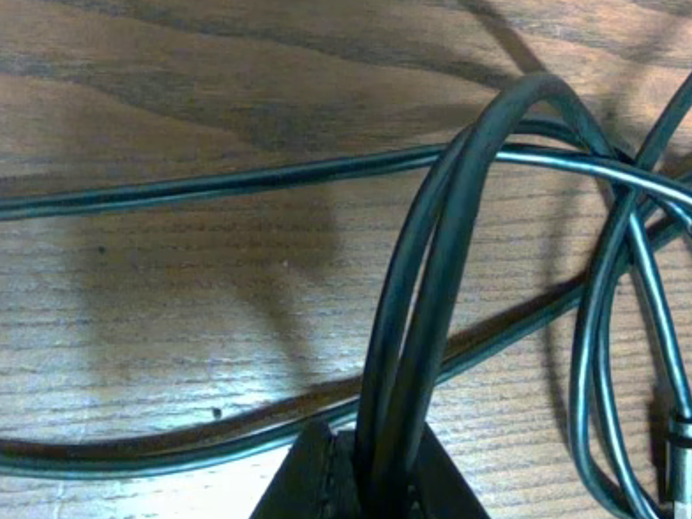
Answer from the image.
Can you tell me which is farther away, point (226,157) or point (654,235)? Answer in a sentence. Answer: Point (654,235) sits farther back.
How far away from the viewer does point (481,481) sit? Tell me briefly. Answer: 14.6 cm, roughly.
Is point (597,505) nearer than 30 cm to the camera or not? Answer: Yes.
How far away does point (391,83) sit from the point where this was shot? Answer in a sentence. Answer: That's 12.9 cm.
